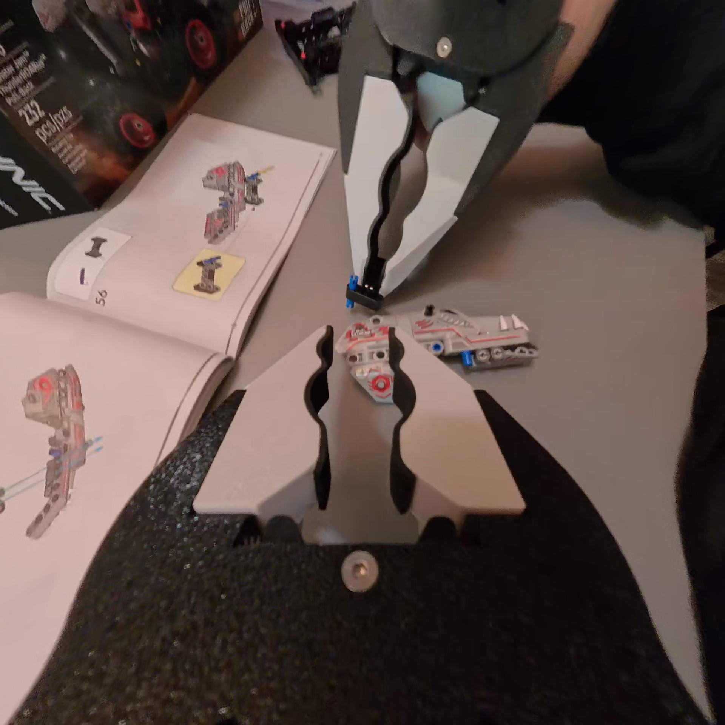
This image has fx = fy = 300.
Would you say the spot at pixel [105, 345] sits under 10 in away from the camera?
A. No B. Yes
B

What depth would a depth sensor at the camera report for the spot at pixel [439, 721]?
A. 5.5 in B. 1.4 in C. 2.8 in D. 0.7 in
B

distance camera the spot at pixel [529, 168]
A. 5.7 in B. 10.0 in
B

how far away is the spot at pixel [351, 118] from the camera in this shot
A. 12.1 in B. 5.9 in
B

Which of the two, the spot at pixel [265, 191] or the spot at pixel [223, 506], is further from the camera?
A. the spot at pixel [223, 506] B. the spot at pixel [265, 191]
B

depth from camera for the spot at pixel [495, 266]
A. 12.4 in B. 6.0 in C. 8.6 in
C

